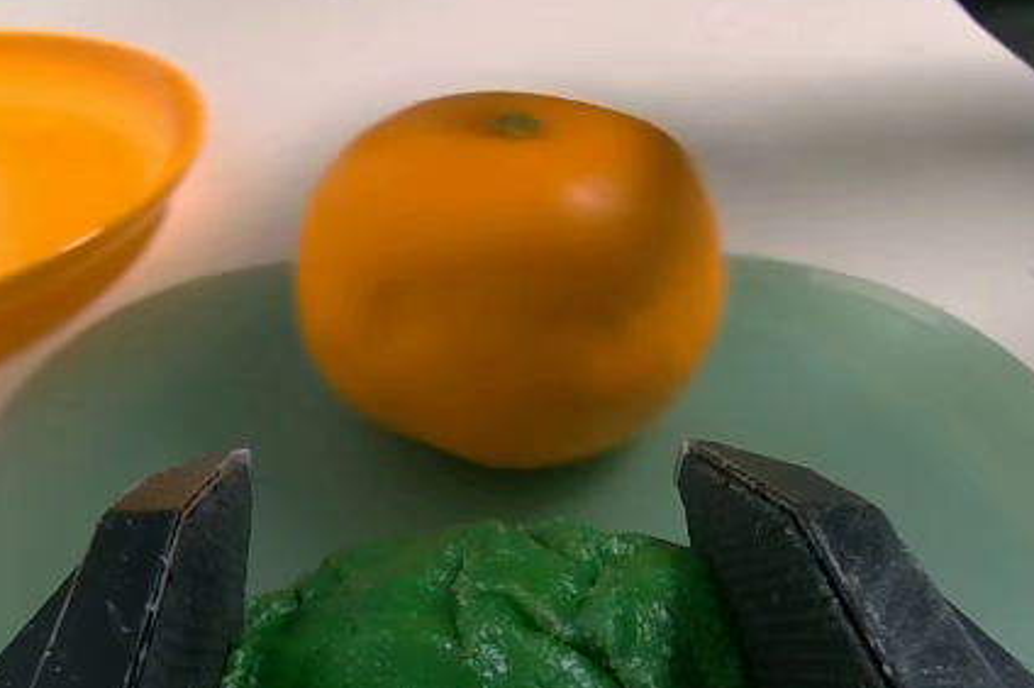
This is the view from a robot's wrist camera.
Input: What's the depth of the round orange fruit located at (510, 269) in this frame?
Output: 148 mm
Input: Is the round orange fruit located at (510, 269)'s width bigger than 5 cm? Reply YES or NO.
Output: YES
